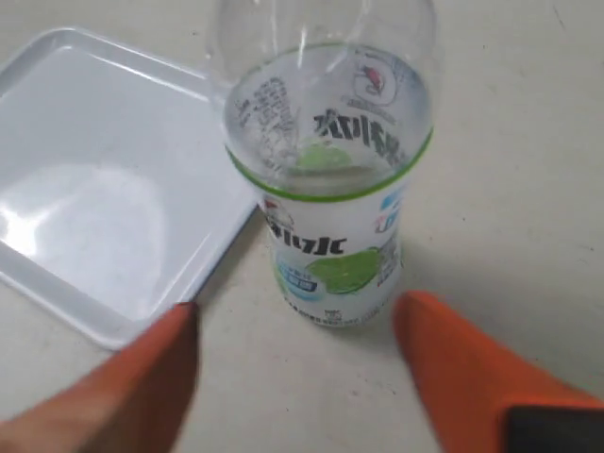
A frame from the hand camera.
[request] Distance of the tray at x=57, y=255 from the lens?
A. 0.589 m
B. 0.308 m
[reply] B
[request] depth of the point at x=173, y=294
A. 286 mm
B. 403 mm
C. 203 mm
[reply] A
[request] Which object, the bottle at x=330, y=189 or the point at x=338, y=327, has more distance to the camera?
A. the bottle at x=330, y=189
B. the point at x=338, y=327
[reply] B
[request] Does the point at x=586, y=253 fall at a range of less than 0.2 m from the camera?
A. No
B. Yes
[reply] A
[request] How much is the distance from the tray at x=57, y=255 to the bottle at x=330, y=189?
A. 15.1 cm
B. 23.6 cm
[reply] B
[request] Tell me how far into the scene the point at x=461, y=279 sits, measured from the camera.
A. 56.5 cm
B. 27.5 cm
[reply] B
